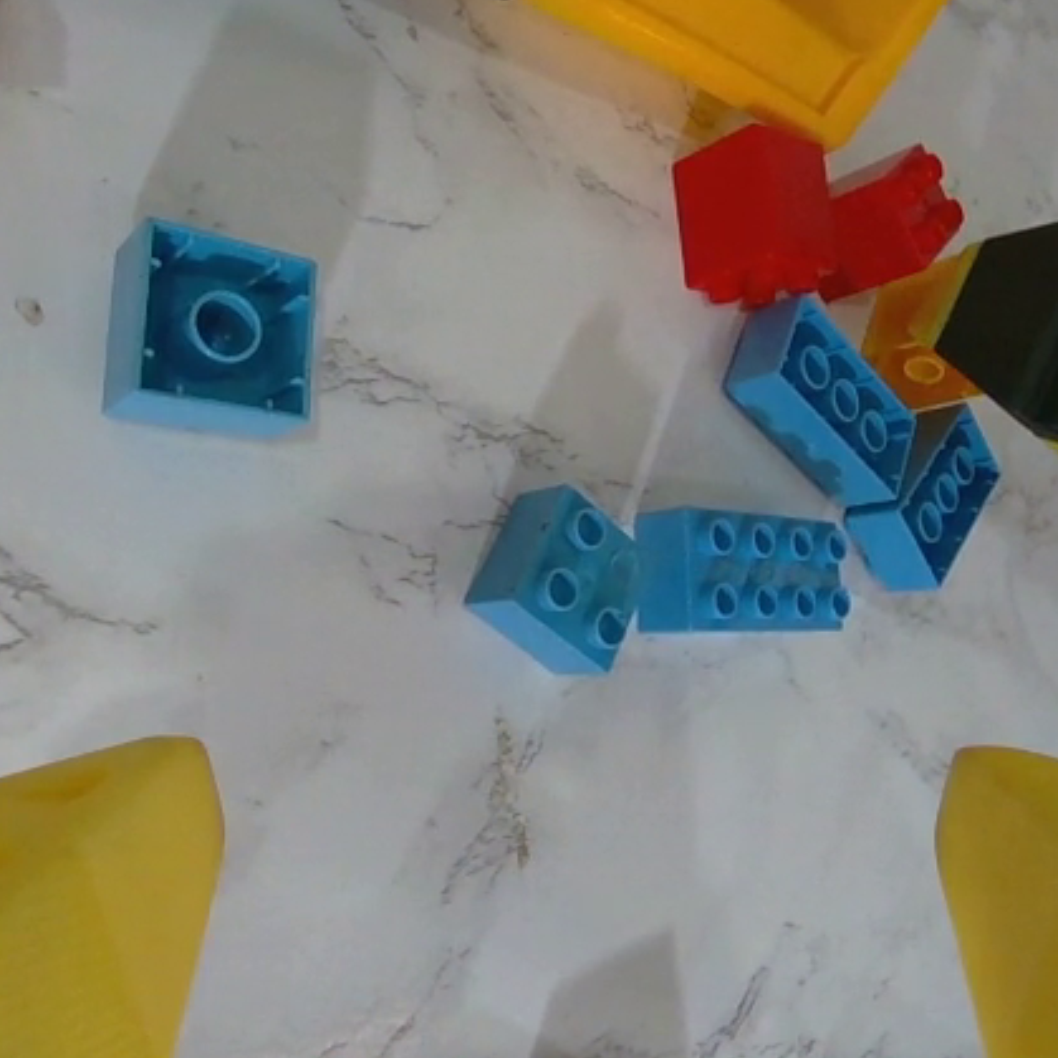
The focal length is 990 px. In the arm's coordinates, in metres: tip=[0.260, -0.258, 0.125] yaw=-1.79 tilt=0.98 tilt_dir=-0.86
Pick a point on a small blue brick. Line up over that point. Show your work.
Small blue brick: at (801, 382)
Spot straight below the gripper: (168, 743)
Error right in the picture ~ 0.160 m
Error up in the picture ~ 0.098 m
Picture right, in the arm's axes = (cos(yaw), sin(yaw)) = (cos(-1.79), sin(-1.79)) = (-0.217, -0.976)
Picture up, in the arm's axes = (-sin(yaw), cos(yaw)) = (0.976, -0.217)
Move = error right * picture right + error up * picture up = 0.160 * (-0.217, -0.976) + 0.098 * (0.976, -0.217) = (0.061, -0.177) m
Goal = tip + move = (0.260, -0.258) + (0.061, -0.177) = (0.321, -0.435) m
Length of the move = sqrt(0.061**2 + (-0.177)**2) = 0.187 m
Lined up already (within 0.02 m)? 0.187 >= 0.02, so no
